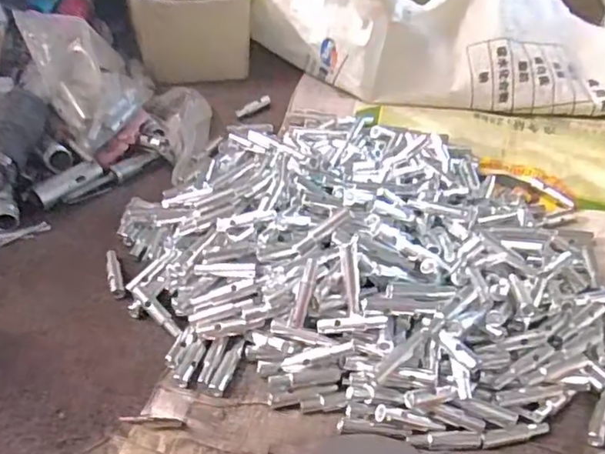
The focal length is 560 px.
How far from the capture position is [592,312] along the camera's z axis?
1.430 feet

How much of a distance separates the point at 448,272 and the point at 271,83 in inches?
16.06

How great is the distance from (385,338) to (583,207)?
32.4 cm

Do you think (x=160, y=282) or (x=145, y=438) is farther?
(x=160, y=282)

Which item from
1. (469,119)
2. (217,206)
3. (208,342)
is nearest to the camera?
(208,342)

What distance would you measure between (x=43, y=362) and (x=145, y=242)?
14.6 cm

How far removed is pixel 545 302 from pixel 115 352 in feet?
1.093

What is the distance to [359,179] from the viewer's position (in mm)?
514

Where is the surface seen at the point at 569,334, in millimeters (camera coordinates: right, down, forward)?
(202, 82, 423)

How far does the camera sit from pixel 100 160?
0.574 m

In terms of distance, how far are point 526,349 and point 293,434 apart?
0.180 m

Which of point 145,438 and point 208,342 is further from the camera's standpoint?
point 208,342

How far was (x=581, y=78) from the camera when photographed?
0.725 m

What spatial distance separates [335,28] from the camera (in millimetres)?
676

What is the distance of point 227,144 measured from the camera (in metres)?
0.612

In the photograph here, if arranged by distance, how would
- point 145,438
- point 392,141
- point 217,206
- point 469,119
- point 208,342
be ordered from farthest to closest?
point 469,119
point 392,141
point 217,206
point 208,342
point 145,438

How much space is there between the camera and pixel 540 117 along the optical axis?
700 mm

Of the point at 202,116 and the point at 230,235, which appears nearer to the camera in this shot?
the point at 230,235

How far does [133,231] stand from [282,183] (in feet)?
0.471

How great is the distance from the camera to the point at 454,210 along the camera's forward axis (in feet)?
1.604

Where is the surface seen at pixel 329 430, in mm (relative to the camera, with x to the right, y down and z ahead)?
(19, 140, 370)

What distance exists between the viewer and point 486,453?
0.365m

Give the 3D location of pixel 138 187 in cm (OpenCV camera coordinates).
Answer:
(-16.4, -3.7, 57.1)
